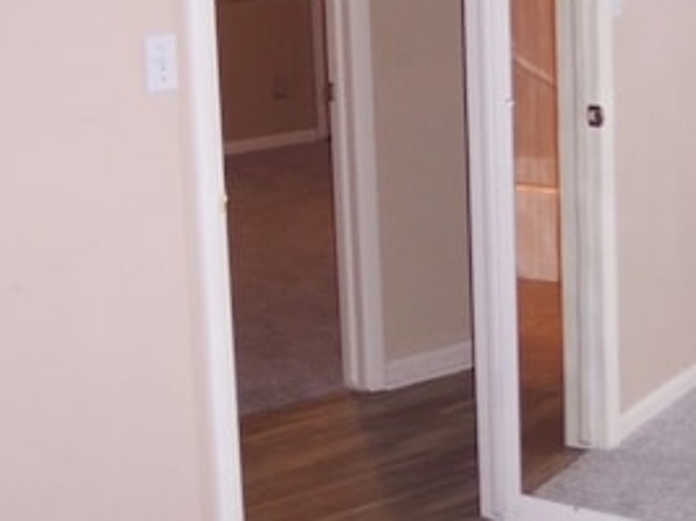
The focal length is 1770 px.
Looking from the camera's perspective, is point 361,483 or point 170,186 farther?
point 361,483

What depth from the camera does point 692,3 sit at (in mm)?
3625

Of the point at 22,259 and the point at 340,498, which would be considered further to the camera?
the point at 340,498

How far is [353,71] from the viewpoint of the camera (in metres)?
5.07

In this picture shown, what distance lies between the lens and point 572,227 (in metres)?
3.90

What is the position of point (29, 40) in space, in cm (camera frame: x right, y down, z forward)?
(-58, -40, 329)

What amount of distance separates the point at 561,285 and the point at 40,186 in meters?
1.22

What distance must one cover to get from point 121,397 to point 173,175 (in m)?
0.45

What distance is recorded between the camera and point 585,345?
3.97 metres

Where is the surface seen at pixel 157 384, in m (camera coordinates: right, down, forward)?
(-0.38, 0.24, 3.57)

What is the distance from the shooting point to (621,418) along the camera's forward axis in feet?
13.0

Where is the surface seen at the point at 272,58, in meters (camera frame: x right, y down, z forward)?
(-0.40, -1.07, 9.42)

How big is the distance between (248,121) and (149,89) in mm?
6008

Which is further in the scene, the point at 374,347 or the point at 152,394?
the point at 374,347

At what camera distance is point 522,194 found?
3.91 m

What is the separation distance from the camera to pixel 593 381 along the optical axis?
157 inches

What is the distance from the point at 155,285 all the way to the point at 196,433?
33cm

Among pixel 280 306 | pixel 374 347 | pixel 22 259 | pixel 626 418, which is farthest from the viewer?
pixel 280 306

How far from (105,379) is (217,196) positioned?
16.5 inches

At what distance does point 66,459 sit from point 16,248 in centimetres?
43

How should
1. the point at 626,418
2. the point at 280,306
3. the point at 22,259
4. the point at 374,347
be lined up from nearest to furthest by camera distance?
the point at 22,259, the point at 626,418, the point at 374,347, the point at 280,306

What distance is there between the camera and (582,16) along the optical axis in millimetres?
3774

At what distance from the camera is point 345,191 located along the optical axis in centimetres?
516
